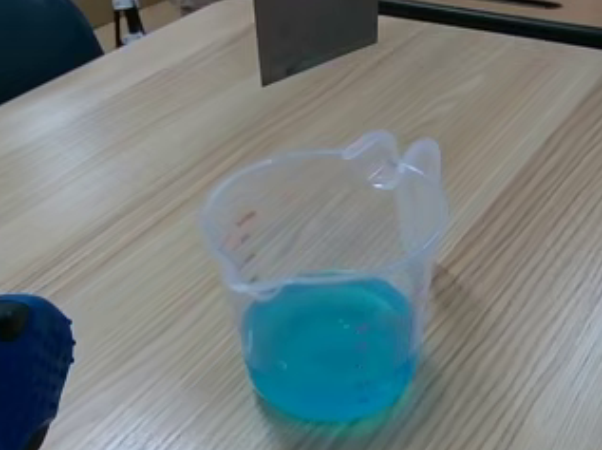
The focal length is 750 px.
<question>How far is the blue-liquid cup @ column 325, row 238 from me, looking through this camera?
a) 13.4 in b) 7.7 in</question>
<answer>a) 13.4 in</answer>
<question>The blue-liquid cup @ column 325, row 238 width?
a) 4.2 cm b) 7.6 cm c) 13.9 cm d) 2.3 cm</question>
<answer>b) 7.6 cm</answer>
